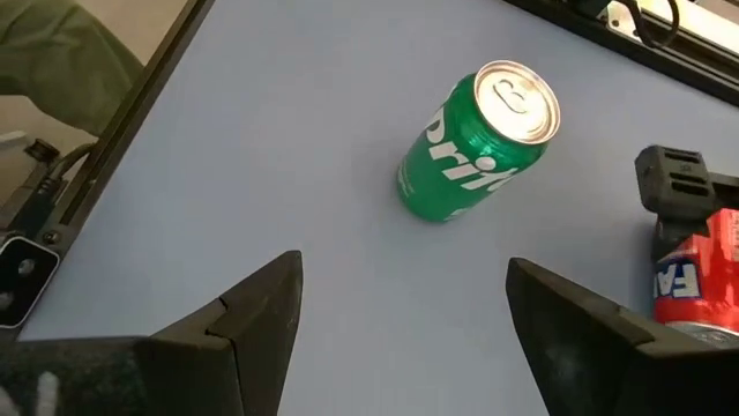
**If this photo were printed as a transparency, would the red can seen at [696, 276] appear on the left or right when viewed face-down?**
left

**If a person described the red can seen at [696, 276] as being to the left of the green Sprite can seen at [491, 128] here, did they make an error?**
yes

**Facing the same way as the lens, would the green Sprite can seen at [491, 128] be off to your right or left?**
right

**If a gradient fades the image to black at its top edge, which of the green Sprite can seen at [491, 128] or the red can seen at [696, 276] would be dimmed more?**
the green Sprite can

